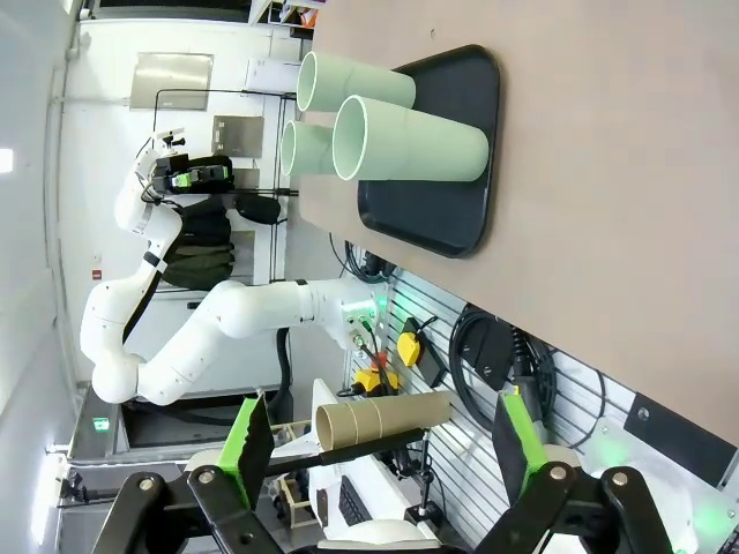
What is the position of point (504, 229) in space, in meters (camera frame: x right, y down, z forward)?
(0.145, -0.068, 0.439)

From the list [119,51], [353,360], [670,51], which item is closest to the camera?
[670,51]

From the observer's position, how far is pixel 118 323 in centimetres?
84.6

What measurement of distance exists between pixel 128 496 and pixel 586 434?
0.56 m

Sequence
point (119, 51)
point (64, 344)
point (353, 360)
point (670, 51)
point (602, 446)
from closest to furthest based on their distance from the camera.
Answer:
point (670, 51), point (602, 446), point (353, 360), point (119, 51), point (64, 344)

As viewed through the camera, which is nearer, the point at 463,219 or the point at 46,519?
the point at 463,219

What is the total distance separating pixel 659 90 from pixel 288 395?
195.78 inches

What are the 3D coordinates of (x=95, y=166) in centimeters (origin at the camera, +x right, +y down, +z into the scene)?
(-276.0, -125.0, 343.9)

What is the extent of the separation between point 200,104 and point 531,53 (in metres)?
4.14

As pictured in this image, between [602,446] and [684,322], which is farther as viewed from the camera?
[602,446]

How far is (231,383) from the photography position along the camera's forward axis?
14.893 feet

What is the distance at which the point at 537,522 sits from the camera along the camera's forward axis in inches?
2.99

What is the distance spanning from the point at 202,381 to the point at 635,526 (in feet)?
15.88

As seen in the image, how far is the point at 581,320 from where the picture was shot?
0.35 meters

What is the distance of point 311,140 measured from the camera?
58.4 centimetres

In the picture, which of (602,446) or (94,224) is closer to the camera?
(602,446)

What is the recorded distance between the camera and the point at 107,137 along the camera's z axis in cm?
340.8

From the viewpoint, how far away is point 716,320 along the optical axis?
0.23 meters

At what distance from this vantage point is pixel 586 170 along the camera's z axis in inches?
13.16

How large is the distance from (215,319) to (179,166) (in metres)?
0.33

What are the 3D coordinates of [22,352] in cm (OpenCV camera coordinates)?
(-297.3, 52.2, 266.5)

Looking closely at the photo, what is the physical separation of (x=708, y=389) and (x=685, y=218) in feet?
0.43

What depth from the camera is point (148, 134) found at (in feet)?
11.73
